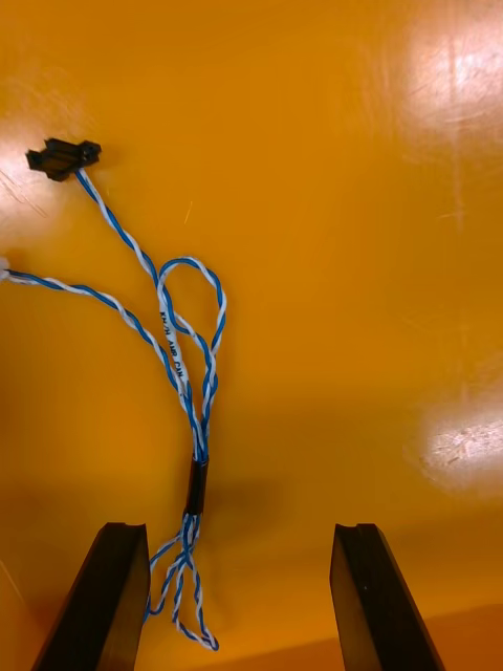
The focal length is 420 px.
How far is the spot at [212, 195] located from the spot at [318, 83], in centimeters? 3cm
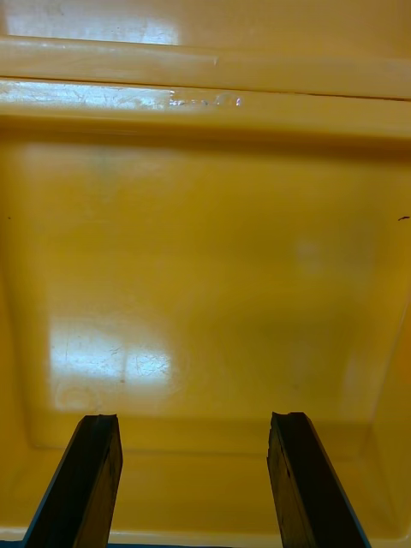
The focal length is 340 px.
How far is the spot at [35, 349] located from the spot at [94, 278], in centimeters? 8cm
